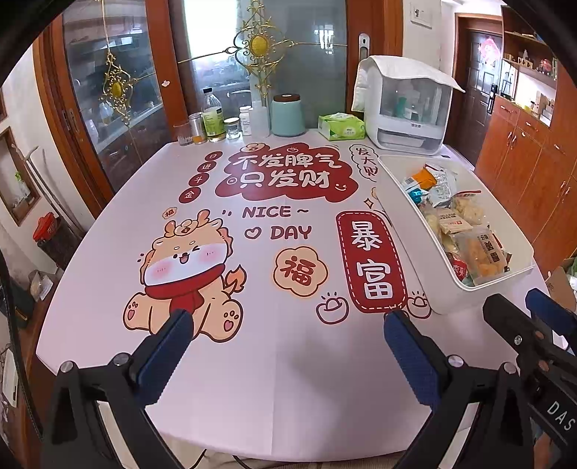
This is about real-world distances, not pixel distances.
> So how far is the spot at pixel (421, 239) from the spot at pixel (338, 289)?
0.143 meters.
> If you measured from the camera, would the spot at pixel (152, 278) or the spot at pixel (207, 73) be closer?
The spot at pixel (152, 278).
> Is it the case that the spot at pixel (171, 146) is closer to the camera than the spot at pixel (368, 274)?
No.
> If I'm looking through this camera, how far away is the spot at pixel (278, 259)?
0.357 meters.
